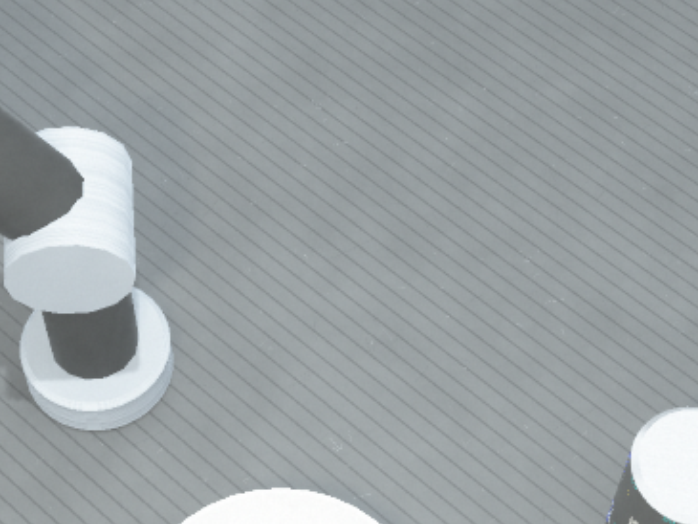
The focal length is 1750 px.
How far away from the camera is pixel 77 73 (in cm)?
125.3

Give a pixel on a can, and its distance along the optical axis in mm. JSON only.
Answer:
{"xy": [683, 500], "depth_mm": 966}

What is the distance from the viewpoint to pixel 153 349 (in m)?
1.095

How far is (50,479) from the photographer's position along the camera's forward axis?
3.559 feet

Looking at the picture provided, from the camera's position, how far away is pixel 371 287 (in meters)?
1.163

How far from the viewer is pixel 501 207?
1.199 meters

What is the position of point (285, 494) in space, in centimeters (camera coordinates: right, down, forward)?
(-3.7, 13.7, 102.6)

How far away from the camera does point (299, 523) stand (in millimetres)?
1040

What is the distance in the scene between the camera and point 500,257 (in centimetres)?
117.7

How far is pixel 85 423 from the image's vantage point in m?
1.091
